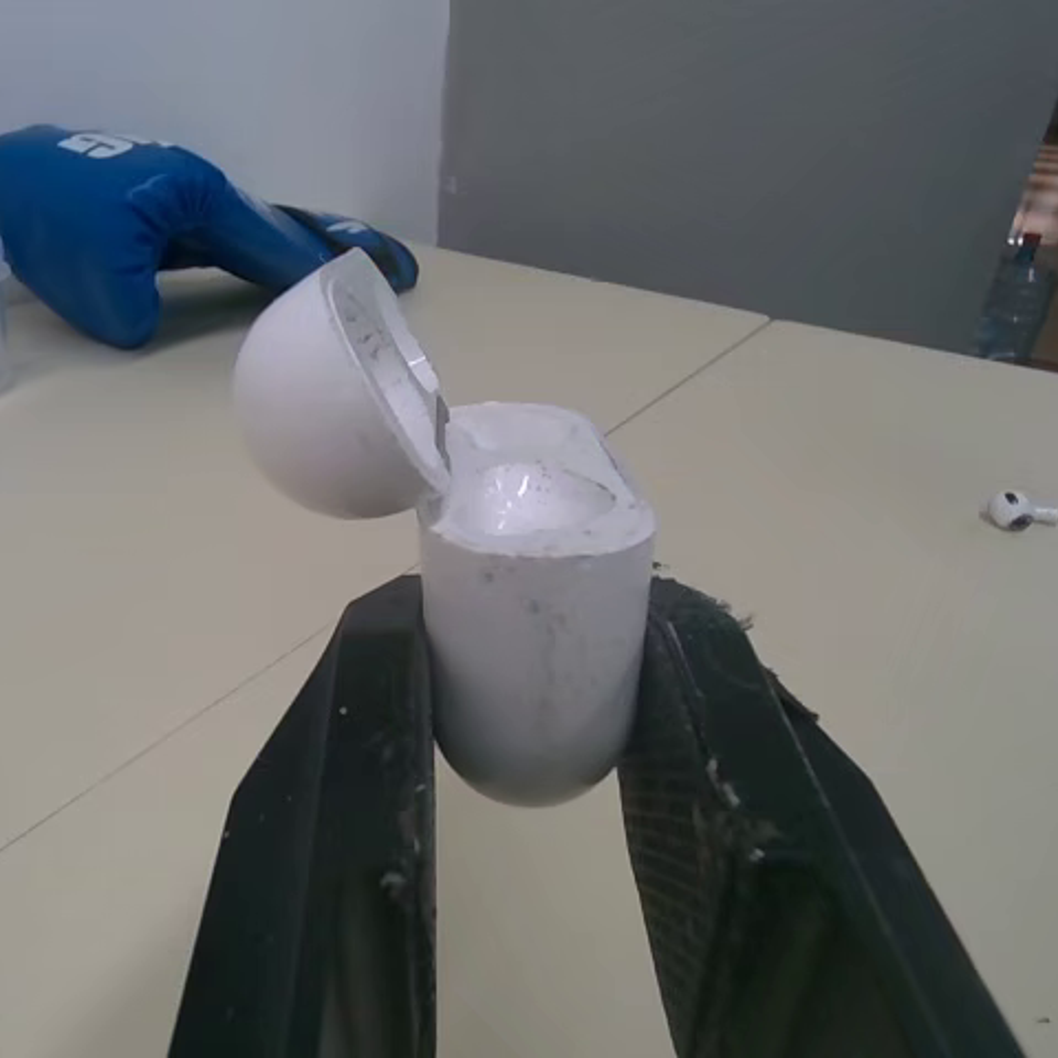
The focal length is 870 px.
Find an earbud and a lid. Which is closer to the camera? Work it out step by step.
Earbud: pixel (1015, 512), depth ≈ 38.1 cm
Lid: pixel (340, 408), depth ≈ 7.2 cm
Comparison: 7.2 < 38.1
Closer to the camera: lid
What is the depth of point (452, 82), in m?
0.886
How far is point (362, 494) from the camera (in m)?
0.077
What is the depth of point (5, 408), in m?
0.440
